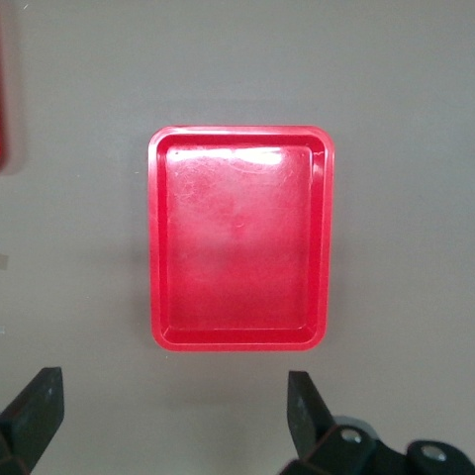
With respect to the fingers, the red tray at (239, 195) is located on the right.
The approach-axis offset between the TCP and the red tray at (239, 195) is 16.6 in.
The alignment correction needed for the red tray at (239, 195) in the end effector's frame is 2.7 in right and 3.0 in up.
